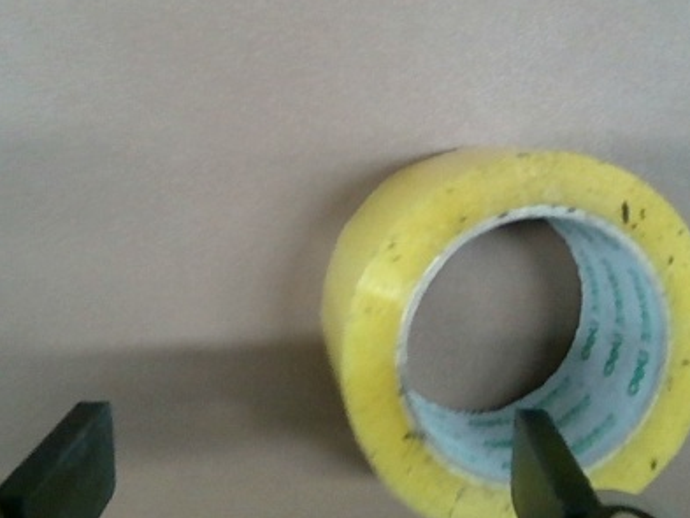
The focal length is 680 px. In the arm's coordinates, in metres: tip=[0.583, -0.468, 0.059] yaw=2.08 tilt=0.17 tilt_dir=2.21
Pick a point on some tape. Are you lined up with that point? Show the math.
Tape: at (622, 399)
Where the gripper would land: (295, 367)
Error right in the picture ≈ 0.097 m
Error up in the picture ≈ -0.007 m
Picture right, in the arm's axes = (cos(yaw), sin(yaw)) = (cos(2.08), sin(2.08)) = (-0.487, 0.873)
Picture up, in the arm's axes = (-sin(yaw), cos(yaw)) = (-0.873, -0.487)
Move = error right * picture right + error up * picture up = 0.097 * (-0.487, 0.873) + (-0.007) * (-0.873, -0.487) = (-0.041, 0.088) m
Goal = tip + move = (0.583, -0.468) + (-0.041, 0.088) = (0.542, -0.380) m
Length of the move = sqrt((-0.041)^2 + 0.088^2) = 0.097 m
Lined up (within 0.02 m)? 0.097 >= 0.02, so no
